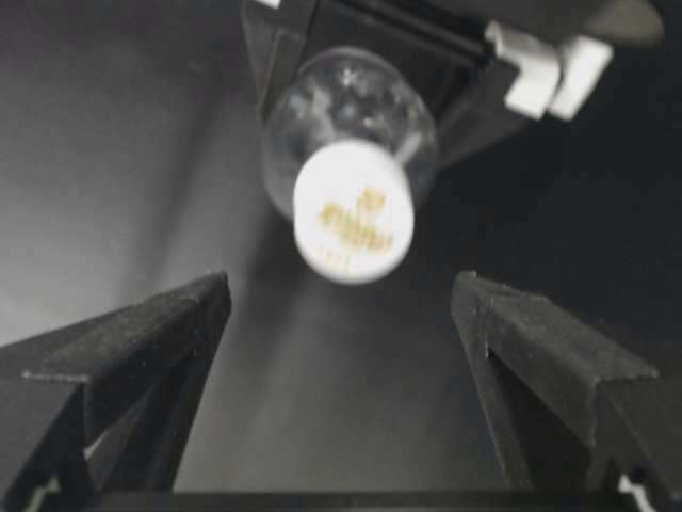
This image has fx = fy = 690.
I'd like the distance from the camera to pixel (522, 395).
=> ~5.0 inches
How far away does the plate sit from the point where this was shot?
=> I can't answer that: there isn't a plate in the photo.
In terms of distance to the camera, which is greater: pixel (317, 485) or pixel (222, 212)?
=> pixel (317, 485)
